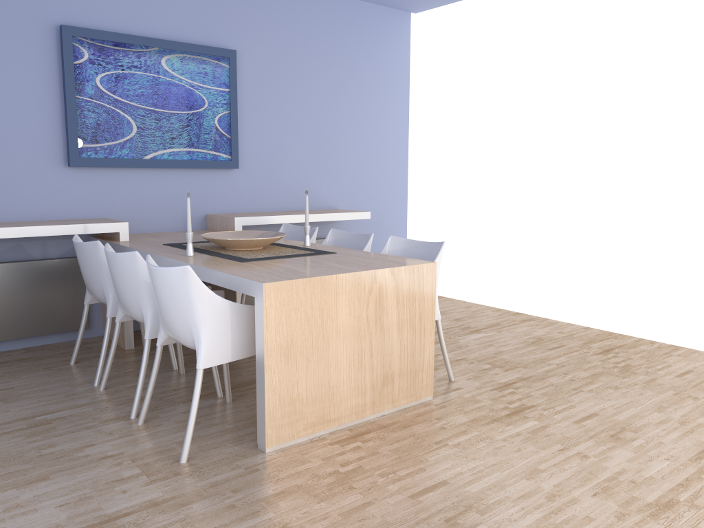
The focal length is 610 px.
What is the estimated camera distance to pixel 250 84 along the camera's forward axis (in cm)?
488

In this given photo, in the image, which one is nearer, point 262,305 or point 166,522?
point 166,522

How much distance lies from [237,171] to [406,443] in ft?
9.69

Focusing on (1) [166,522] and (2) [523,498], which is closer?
(1) [166,522]

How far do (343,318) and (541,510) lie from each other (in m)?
1.10

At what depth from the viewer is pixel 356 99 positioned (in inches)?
219

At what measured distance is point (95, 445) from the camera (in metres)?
2.60

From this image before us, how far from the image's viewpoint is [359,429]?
9.13 feet

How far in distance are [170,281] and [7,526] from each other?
39.3 inches

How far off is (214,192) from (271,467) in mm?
2844

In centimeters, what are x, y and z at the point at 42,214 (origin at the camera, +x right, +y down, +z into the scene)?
(-205, -33, 403)

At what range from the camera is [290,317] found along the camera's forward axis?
2536mm

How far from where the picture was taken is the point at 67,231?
3.71 meters

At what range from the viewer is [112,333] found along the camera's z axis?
13.8 feet

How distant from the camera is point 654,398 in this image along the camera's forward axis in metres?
3.19

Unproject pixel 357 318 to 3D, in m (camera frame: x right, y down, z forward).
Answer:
(0.03, 0.25, 2.77)

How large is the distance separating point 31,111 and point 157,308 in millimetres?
2110

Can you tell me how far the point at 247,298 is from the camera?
16.4 ft

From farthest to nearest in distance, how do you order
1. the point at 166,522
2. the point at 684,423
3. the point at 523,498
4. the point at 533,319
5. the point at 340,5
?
the point at 340,5
the point at 533,319
the point at 684,423
the point at 523,498
the point at 166,522

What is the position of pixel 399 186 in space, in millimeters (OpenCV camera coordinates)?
(472, -765, 6027)

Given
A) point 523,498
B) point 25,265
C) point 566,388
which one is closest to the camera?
point 523,498

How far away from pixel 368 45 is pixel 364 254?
9.69ft
